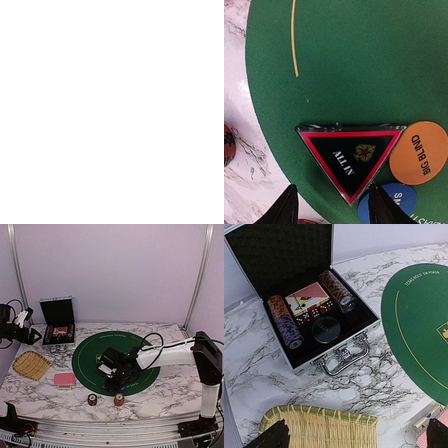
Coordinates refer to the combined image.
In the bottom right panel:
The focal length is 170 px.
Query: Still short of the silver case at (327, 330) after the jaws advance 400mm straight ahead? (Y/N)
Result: N.
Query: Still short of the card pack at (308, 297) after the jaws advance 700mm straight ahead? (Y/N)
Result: N.
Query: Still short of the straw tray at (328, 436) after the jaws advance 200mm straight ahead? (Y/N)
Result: N.
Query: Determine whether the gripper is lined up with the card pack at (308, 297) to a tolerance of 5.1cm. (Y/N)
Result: N.
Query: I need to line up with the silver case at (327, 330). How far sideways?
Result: Left 0.062m.
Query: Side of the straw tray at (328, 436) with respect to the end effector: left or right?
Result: Left.
